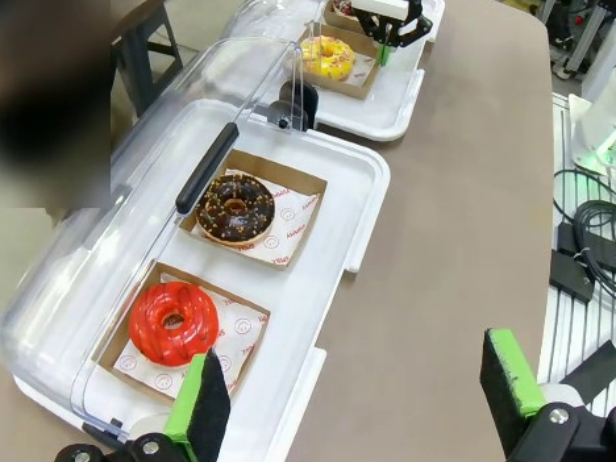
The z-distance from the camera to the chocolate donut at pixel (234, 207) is 55.2cm.
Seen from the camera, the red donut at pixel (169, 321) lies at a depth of 47.4cm.
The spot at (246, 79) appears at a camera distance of 45.5cm.
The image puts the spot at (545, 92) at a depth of 77.1cm.
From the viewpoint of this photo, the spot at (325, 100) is 68.7cm away.
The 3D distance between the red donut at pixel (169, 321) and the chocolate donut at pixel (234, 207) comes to 15.6cm.
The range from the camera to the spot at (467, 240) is 59.0cm.
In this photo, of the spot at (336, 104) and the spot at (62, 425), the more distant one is the spot at (336, 104).
